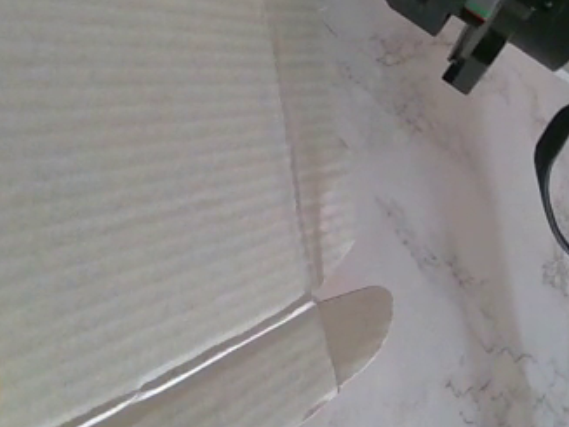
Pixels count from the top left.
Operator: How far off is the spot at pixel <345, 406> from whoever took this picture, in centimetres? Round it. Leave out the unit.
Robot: 21
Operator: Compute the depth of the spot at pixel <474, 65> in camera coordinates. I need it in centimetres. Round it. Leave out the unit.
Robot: 18
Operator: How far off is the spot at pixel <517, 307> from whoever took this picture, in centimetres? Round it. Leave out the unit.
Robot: 35
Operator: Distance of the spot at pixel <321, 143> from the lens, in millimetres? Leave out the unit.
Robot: 207
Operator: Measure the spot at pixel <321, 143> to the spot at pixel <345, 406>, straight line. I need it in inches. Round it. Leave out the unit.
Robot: 3
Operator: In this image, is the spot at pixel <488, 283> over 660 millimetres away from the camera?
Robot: nope
